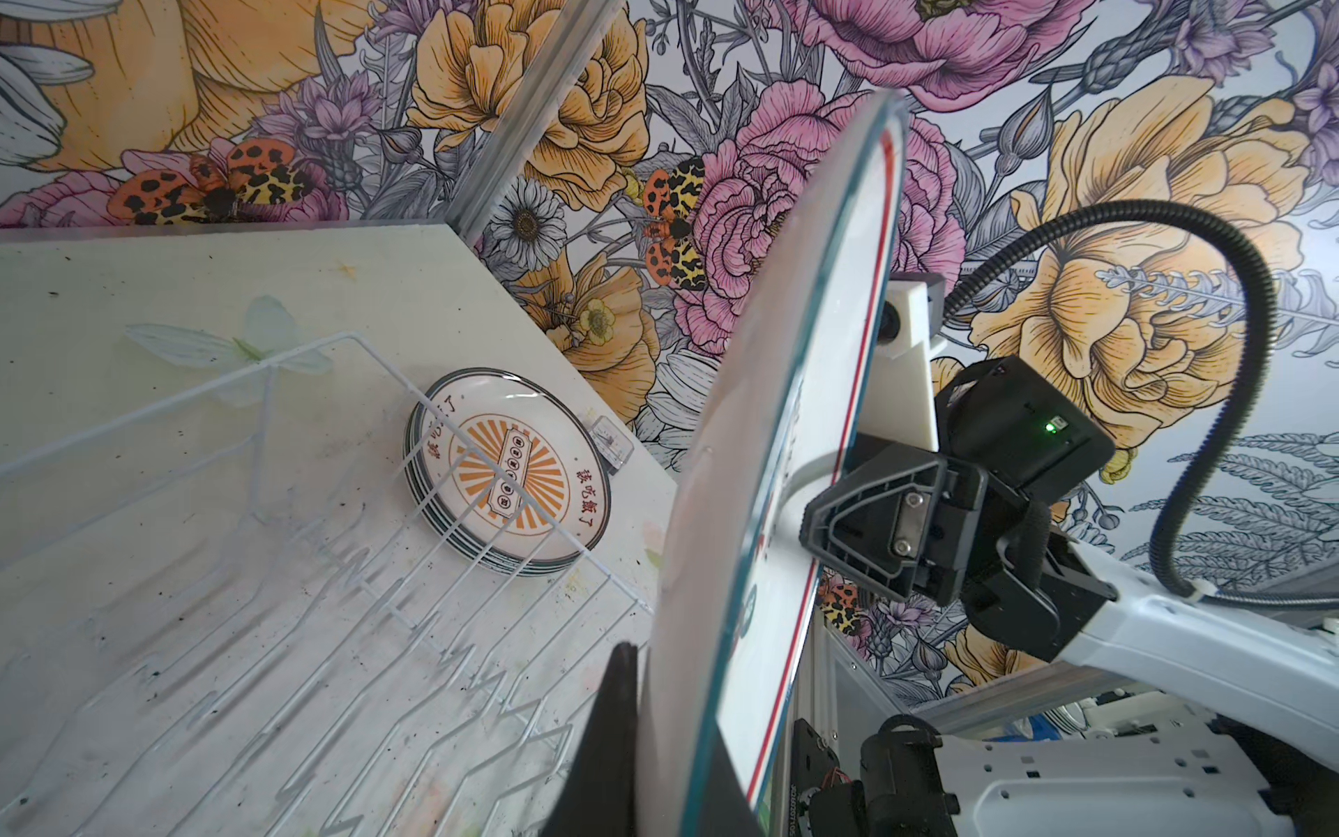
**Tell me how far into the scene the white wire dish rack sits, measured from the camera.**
0.270 m from the camera.

